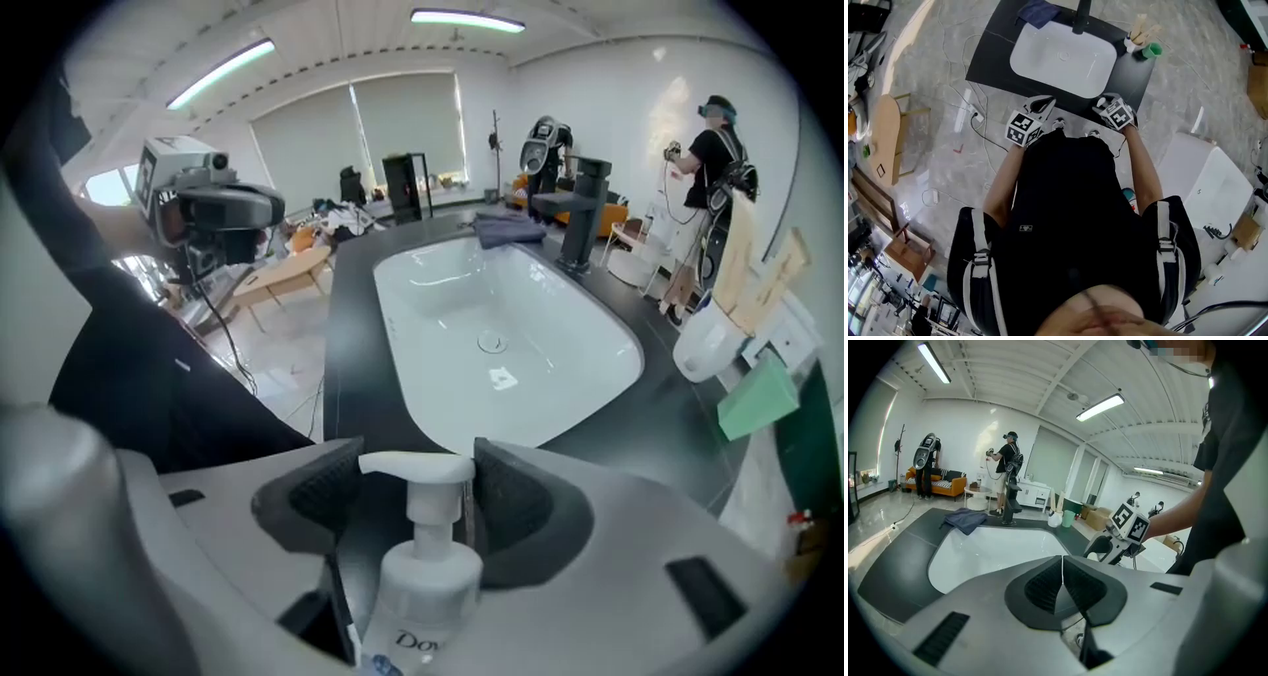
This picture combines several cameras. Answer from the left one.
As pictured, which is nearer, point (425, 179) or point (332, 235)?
point (332, 235)

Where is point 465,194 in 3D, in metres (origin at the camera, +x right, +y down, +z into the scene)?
(0.839, -2.752, 3.226)

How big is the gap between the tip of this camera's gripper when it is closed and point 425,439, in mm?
55

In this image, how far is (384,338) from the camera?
23.7 centimetres

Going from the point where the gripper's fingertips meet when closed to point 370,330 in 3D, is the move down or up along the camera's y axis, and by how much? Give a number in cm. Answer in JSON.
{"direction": "up", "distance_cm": 6.5}

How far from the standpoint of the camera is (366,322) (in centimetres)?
26.4

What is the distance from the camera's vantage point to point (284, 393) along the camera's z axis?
112.3 cm

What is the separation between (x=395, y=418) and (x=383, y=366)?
0.202ft

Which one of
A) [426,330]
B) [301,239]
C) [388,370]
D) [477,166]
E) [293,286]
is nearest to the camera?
[388,370]

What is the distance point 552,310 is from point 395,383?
11.18 inches

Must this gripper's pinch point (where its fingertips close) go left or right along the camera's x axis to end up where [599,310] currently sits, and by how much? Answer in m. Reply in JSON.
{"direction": "right", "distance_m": 0.259}

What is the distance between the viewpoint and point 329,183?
8.801 ft

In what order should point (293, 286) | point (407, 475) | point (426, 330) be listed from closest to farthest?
point (407, 475), point (426, 330), point (293, 286)

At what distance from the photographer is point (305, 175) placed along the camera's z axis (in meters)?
2.491

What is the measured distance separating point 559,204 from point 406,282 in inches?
12.43

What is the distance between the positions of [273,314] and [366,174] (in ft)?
9.192

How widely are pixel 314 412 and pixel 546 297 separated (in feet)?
3.892

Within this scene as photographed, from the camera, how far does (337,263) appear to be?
1.407 ft

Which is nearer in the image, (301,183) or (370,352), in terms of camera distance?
(370,352)

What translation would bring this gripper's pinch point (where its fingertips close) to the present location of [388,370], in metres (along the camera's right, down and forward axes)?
(-0.028, -0.021, 0.097)

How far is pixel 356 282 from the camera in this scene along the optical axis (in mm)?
347

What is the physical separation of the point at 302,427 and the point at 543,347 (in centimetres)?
118.2

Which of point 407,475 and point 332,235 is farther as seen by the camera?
point 332,235

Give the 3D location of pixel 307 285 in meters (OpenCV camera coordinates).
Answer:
(-0.874, -0.426, 1.374)

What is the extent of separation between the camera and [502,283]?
40.9 cm

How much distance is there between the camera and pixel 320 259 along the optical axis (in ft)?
4.539

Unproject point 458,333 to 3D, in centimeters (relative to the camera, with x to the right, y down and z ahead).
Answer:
(7.8, -1.4, 42.3)
